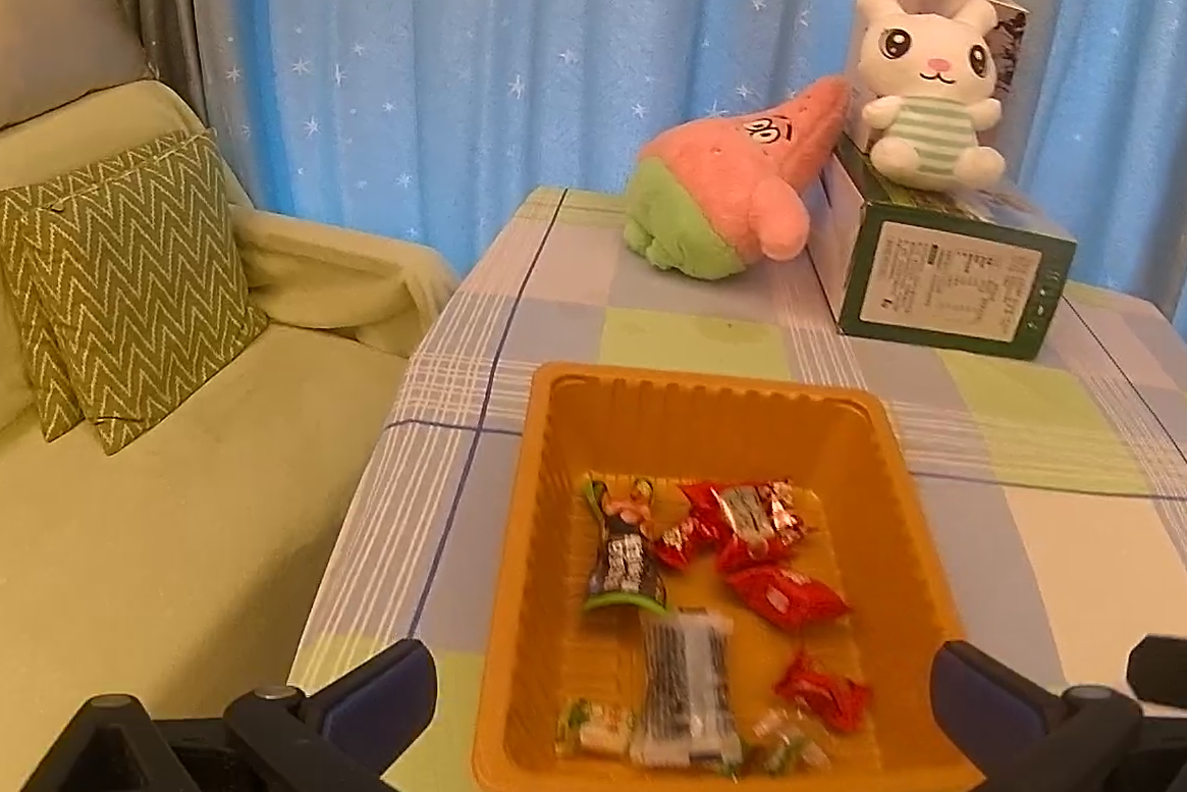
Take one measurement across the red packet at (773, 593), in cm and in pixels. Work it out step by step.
Physical size ≈ 6.5 cm
Edges: (726, 574), (836, 620)
Apparent size = √((836 - 726)² + (620 - 574)²) = 119 px
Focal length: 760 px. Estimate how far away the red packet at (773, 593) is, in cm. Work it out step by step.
Distance from the camera = focal length × physical size / apparent size = 760 × 6.5 / 119 = 41.5 cm
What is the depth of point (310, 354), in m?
1.096
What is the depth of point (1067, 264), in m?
0.606
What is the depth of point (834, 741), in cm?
35.7
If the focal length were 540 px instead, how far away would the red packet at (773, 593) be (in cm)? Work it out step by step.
Distance from the camera = focal length × physical size / apparent size = 540 × 6.5 / 119 = 29.5 cm
